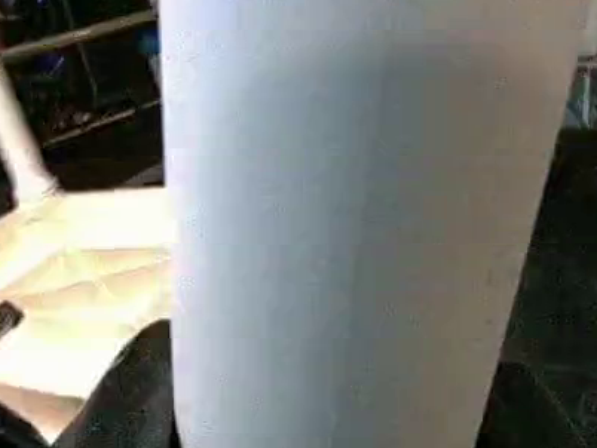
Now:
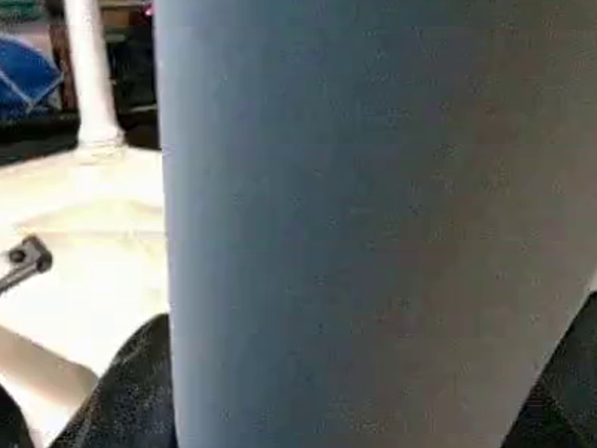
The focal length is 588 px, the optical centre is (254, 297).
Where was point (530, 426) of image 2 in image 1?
on the gripper
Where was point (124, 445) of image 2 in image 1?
on the gripper
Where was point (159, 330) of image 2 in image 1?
on the gripper
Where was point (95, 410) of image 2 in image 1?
on the gripper
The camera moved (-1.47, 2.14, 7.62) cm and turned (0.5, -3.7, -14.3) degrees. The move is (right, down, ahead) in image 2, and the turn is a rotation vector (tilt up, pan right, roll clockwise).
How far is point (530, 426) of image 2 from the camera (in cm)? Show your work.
Match in image 1: it moves with the camera, so can't triangulate
Depth by eye ≈ 7.4 cm
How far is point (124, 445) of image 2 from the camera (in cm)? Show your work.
Match in image 1: it moves with the camera, so can't triangulate
Depth by eye ≈ 7.0 cm
